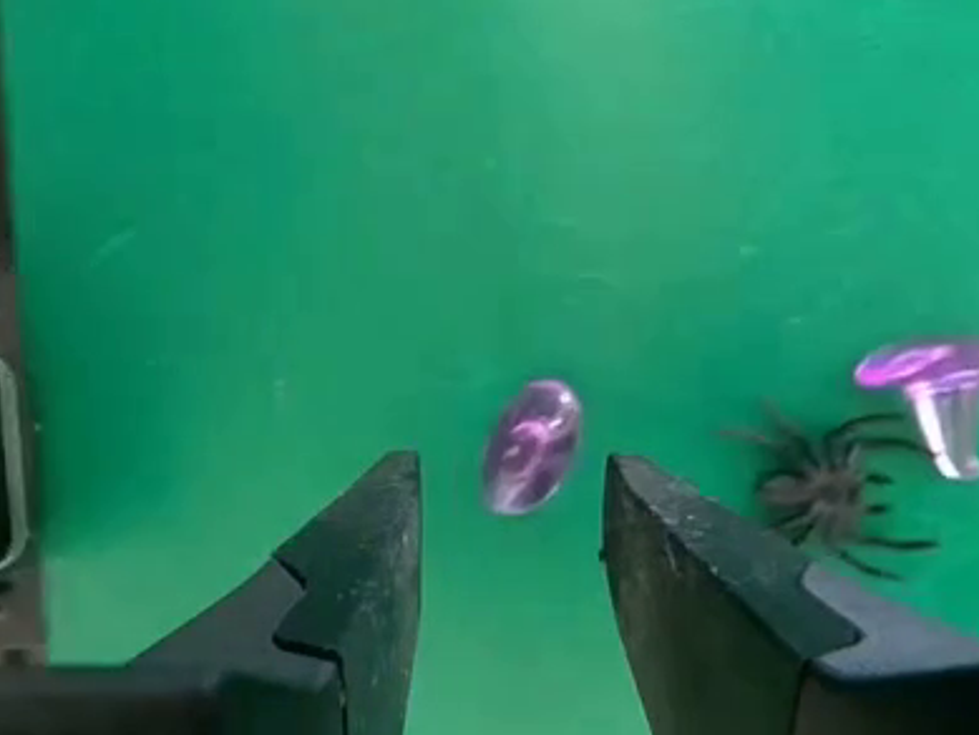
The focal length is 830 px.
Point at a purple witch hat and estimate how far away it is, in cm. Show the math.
Position in the image: (532, 446)
Endpoints: (509, 513), (553, 382)
Size in the image = √((553 − 509)² + (513 − 382)²) = 138 px
Actual size ≈ 2.3 cm
Distance from the camera = focal length × actual size / size in the image = 830 × 2.3 / 138 = 13.8 cm
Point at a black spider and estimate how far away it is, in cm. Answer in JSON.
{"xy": [824, 489], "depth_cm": 12.8}
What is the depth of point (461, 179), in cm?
14.6
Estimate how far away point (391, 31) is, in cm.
15.1
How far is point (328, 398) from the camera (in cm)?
15.1
